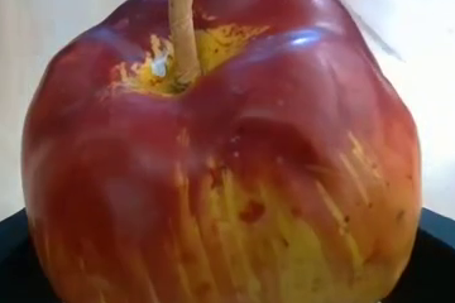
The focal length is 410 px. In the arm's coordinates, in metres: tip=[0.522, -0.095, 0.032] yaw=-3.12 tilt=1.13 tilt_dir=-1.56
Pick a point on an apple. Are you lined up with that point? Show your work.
Apple: pixel (221, 153)
Where the gripper would land if lowered straight down: (227, 212)
Offset right in the image ~ -0.006 m
Offset up in the image ~ -0.023 m, after correcting for the viewing angle (in raw pixels, the point is above the landing spot)
Image right, in the arm's axes = (cos(yaw), sin(yaw)) = (cos(-3.12), sin(-3.12)) = (-1.000, -0.022)
Image up, in the arm's axes = (-sin(yaw), cos(yaw)) = (0.022, -1.000)
Move = offset right * image right + offset up * image up = -0.006 * (-1.000, -0.022) + (-0.023) * (0.022, -1.000) = (0.005, 0.023) m
New position = tip + move = (0.522, -0.095) + (0.005, 0.023) = (0.527, -0.072) m
Distance to move = sqrt(0.005**2 + 0.023**2) = 0.024 m
Lined up (within 0.02 m)? 0.024 >= 0.02, so no
